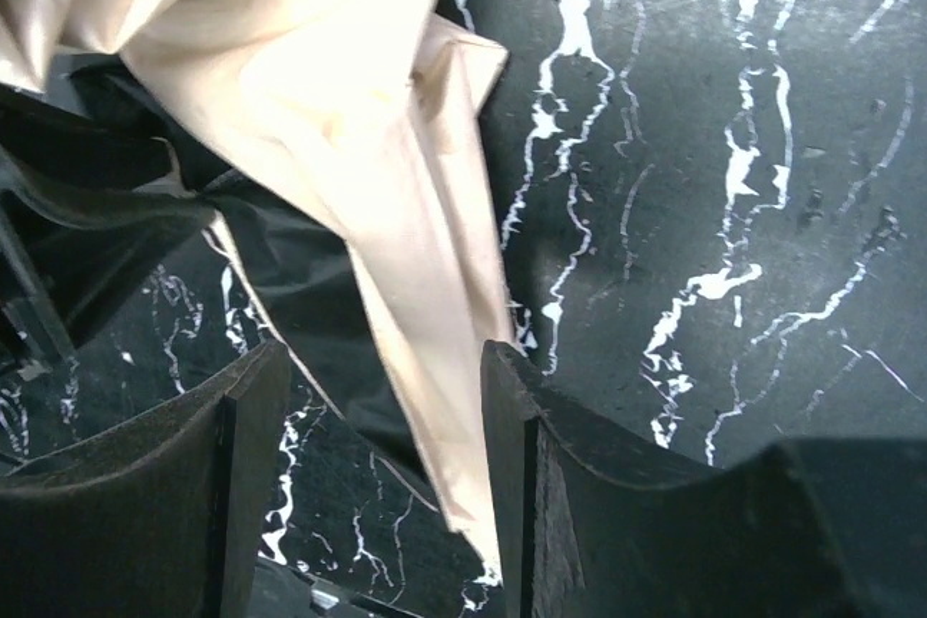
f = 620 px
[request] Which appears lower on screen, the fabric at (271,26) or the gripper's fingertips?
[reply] the gripper's fingertips
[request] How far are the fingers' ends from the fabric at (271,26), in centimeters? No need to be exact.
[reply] 12
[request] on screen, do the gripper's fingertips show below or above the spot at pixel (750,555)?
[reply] above
